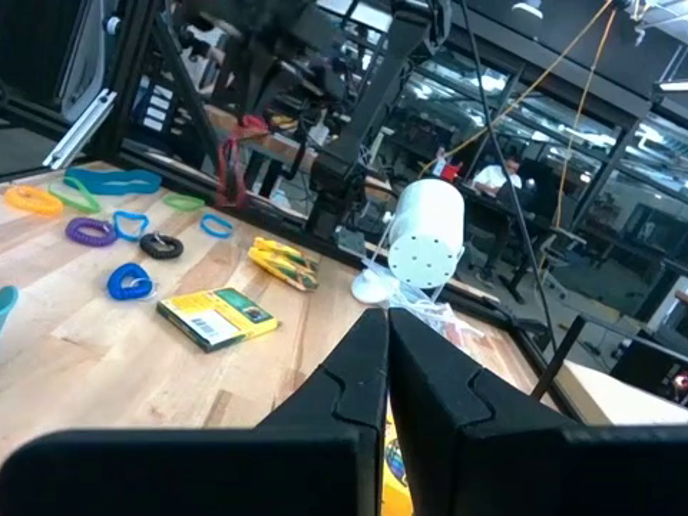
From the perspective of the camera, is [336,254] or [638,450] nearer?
[638,450]

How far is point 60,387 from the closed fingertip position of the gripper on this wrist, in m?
0.288

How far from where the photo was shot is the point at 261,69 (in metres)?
0.484

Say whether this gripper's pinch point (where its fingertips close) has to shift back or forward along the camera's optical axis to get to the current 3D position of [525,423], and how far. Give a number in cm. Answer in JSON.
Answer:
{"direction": "back", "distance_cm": 5.1}

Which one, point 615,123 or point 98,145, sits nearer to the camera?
point 98,145

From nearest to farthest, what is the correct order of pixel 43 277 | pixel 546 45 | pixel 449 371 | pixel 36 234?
pixel 449 371 < pixel 43 277 < pixel 36 234 < pixel 546 45

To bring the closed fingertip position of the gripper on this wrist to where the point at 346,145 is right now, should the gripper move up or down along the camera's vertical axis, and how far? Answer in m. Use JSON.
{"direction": "up", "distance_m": 0.189}

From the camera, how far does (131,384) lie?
33.6cm

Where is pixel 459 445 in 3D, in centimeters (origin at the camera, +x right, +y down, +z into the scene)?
(1.5, 2.4, 6.1)

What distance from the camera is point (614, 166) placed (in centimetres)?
375.8

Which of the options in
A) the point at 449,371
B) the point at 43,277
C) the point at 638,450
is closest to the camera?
the point at 638,450

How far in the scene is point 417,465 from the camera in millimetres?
82

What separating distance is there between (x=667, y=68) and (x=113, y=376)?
4.481m

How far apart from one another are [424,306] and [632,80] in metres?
3.938

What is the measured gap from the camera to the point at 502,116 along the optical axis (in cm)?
378.0

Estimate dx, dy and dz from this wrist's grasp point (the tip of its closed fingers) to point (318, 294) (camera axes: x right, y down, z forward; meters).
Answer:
(-0.045, 0.030, 0.511)

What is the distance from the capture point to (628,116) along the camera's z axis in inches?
144.23

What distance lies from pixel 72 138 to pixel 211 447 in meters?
0.745

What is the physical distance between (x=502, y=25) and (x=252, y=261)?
374.3 centimetres

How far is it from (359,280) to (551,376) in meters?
0.385

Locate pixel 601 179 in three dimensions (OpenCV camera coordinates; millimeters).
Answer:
(2117, -643, 3790)

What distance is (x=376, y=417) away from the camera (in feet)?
0.199

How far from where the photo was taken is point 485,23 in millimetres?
3615

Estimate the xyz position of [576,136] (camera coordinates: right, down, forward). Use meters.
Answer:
(1.889, -0.983, 3.739)

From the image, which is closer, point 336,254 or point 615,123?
point 336,254

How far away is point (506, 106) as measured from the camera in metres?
3.746

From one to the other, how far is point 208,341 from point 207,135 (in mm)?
437
